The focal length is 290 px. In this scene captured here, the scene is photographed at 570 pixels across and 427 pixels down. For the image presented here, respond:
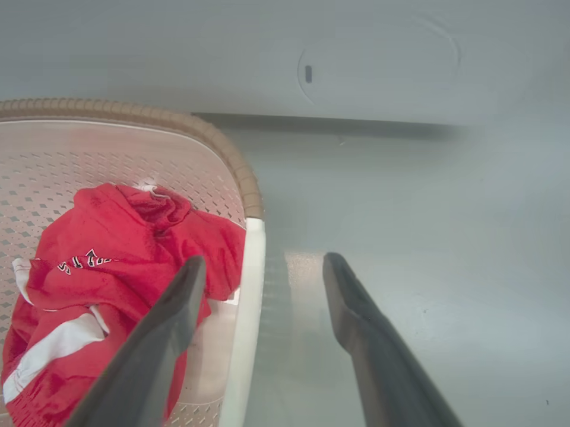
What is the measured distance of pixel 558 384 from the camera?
0.210 m

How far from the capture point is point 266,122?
0.280m

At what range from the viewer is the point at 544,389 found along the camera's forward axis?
0.691 feet

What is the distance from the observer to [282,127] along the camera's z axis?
283 mm

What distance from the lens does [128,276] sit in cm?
16.2
